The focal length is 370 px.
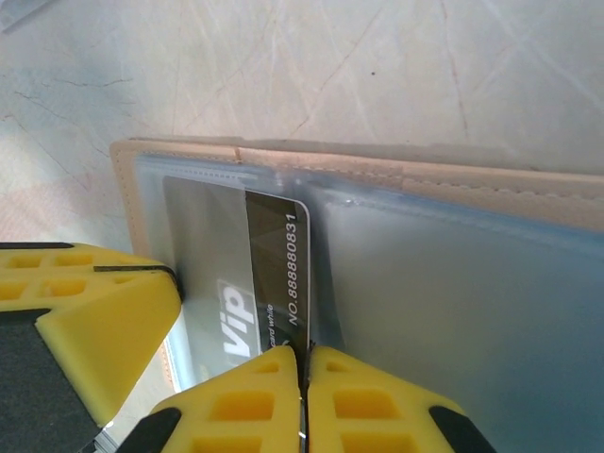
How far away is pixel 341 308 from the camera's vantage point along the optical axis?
0.287 feet

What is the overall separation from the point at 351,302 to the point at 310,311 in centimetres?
1.2

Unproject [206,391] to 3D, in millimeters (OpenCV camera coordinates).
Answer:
(-17, 30, 69)

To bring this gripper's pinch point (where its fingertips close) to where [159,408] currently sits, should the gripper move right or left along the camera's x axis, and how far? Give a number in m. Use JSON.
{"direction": "left", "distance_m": 0.025}

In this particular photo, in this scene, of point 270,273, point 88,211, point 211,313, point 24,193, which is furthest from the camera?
point 24,193

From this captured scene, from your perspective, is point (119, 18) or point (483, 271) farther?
point (119, 18)

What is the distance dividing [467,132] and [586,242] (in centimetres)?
2.5

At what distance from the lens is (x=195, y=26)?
0.290ft

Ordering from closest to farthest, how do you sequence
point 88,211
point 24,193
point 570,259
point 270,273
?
point 570,259
point 270,273
point 88,211
point 24,193

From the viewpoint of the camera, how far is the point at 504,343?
0.071 m

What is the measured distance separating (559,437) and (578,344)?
2.2 cm

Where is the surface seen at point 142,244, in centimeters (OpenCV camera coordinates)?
(-5.8, 0.6, 13.9)

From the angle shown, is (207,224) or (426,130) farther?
(207,224)

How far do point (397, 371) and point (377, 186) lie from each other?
0.044 m

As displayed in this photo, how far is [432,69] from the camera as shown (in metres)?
0.062

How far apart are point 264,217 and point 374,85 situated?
0.038 meters

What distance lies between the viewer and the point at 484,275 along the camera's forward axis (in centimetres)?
6.9

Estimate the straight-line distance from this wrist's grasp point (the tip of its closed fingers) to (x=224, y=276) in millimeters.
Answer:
34

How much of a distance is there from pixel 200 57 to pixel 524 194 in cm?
7.8

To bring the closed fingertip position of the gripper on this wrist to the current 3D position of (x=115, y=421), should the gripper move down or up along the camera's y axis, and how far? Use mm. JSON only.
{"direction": "down", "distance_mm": 100}

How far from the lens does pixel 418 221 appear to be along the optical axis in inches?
2.88

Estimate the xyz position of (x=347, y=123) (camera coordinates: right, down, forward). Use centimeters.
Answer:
(1.0, -2.1, 7.5)

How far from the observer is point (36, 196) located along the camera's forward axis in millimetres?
190

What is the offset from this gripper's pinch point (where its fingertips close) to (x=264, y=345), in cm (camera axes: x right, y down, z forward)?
(-1.1, -0.2, 1.1)

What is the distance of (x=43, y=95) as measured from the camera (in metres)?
0.146

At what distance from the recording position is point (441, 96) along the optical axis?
63 mm

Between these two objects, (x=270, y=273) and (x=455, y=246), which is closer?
(x=455, y=246)
